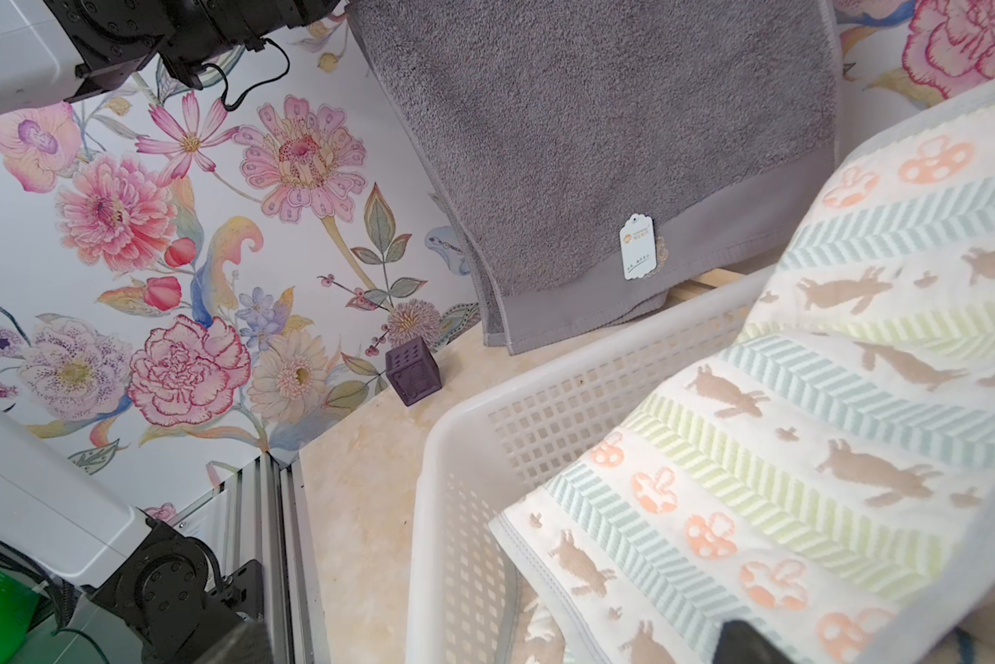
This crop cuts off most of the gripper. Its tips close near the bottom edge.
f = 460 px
From the end effector fingertips to the white basket at (513, 435) it is 27.7 cm.
